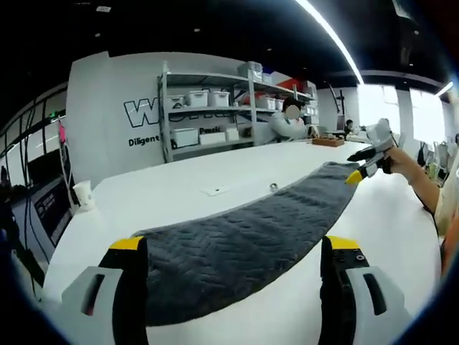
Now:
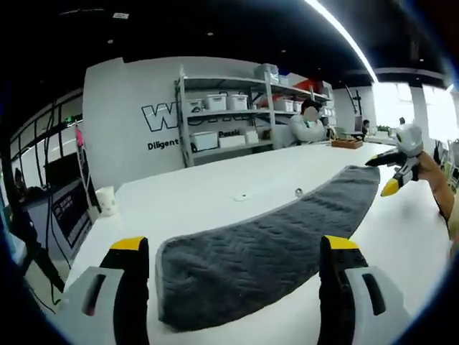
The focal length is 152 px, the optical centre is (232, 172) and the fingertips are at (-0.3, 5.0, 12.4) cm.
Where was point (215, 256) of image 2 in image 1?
[180, 249]
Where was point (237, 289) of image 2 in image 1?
[200, 284]
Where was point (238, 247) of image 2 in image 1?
[204, 241]
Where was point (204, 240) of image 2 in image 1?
[171, 233]
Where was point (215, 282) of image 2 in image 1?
[178, 276]
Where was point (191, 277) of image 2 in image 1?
[155, 269]
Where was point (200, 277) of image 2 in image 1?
[164, 271]
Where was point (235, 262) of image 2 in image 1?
[200, 257]
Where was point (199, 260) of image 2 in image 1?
[164, 253]
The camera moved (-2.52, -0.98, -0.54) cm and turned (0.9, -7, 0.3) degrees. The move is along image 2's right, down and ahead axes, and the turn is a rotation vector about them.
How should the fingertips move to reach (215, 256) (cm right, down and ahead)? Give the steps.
Same point in image 1: (180, 249)
Lens distortion: too large to triangulate
Depth by eye ~ 20.3 cm
Right of the camera ~ -2.5 cm
Down from the camera ~ 12.6 cm
From the fingertips = (right, down, depth) - fingertips = (-2.5, 12.6, 20.3) - (-0.3, 5.0, 12.4) = (-2.2, 7.6, 7.9) cm
Is that point where the fingertips would close? no
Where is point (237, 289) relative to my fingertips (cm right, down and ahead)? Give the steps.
Same point in image 1: (200, 284)
Lens distortion: too large to triangulate
Depth by eye ~ 14.1 cm
Right of the camera ~ 0.6 cm
Down from the camera ~ 13.9 cm
From the fingertips = (right, down, depth) - fingertips = (0.6, 13.9, 14.1) - (-0.3, 5.0, 12.4) = (0.9, 8.9, 1.7) cm
Is that point where the fingertips would close? no
